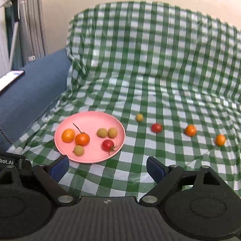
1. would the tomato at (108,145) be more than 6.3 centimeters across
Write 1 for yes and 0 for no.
0
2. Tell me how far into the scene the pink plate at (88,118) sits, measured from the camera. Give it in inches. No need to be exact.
19 inches.
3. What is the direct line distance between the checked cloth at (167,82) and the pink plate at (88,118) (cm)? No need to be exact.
47 centimeters.
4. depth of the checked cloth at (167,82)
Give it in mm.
676 millimeters.
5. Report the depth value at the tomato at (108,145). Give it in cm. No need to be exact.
37 centimeters.
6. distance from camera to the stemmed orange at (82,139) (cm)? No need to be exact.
37 centimeters.
